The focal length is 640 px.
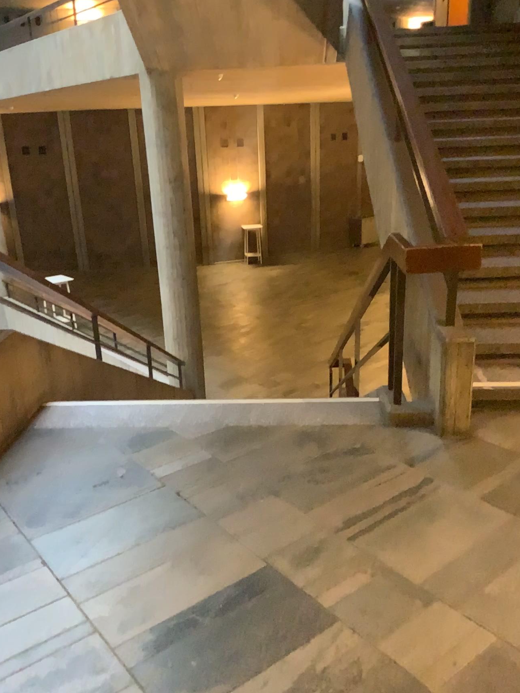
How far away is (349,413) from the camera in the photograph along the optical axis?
341 cm

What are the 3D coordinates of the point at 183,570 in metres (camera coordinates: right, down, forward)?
(-0.27, 0.78, 2.24)

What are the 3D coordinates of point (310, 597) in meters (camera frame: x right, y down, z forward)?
(0.17, 0.82, 2.09)

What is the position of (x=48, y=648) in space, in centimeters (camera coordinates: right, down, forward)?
(-63, 90, 191)

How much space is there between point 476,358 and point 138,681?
2.64 m

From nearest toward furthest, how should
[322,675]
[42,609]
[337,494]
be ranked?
1. [322,675]
2. [42,609]
3. [337,494]

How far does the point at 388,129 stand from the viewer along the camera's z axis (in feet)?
13.4

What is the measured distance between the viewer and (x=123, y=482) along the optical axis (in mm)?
2817

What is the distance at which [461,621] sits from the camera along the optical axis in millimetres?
1964

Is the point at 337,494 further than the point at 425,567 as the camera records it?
Yes

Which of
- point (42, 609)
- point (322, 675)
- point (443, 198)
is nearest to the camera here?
point (322, 675)

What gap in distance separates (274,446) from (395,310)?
2.94ft

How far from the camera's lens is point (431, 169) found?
3.47 metres

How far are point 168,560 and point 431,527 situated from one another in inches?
38.9

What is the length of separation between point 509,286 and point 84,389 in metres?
2.77

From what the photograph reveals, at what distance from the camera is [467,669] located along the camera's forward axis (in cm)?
179

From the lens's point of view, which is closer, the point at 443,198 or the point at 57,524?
the point at 57,524

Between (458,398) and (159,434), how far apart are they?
1.49 metres

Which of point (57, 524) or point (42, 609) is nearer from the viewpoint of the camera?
point (42, 609)

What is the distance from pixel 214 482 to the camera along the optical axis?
2.80m

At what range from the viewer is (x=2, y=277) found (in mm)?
3527

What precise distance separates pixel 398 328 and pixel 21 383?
6.50ft

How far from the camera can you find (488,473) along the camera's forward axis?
9.13ft
